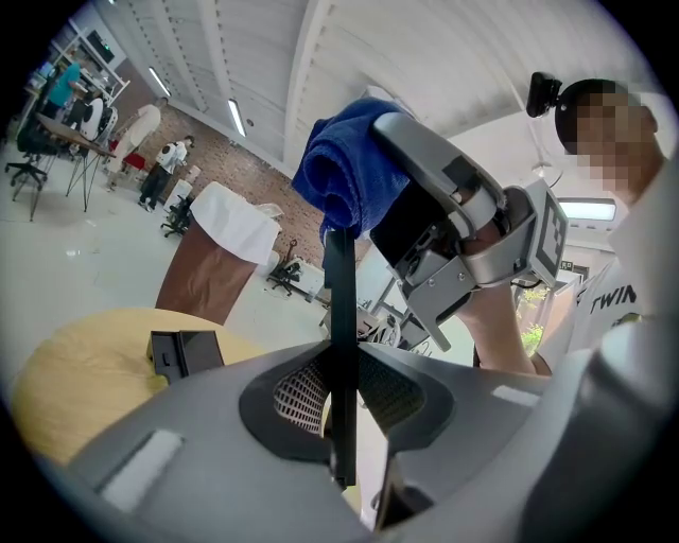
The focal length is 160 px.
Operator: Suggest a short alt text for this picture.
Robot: Wide-angle gripper view of a person with a hand-held gripper and a blue cloth in a workshop-like office.
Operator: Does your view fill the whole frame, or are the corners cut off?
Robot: The corners are dark because the wide, fisheye-style view doesn't reach them.
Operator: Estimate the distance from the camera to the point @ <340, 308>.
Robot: Maybe 91 millimeters.
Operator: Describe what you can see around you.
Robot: I'm in a large, bright room with a white ceiling, a brick wall and a pale, shiny floor. A person close by on the right, with a blurred face, has a grey gripper device on their hand next to a rolled blue cloth. Farther back on the left are other people, desks and office chairs, and a round yellowish surface with a dark object on it is nearby.
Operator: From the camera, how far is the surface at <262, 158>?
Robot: Looks like 3454 millimeters.
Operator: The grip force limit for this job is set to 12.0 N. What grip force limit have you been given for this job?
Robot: My grip force limit for this job is 12.0 N.
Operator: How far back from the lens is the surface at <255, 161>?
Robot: Close to 3405 millimeters.
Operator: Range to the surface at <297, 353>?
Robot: Roughly 70 millimeters.
